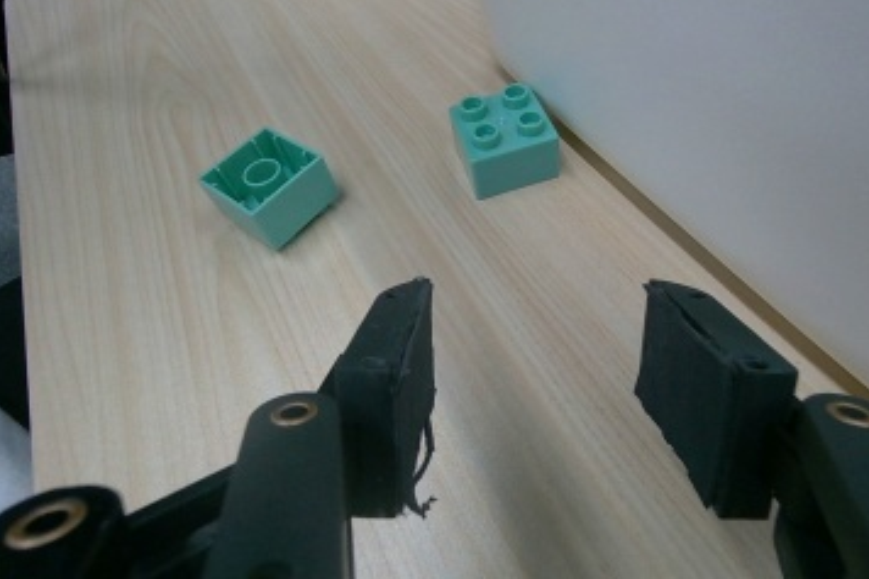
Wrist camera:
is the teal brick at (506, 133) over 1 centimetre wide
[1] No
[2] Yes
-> [2]
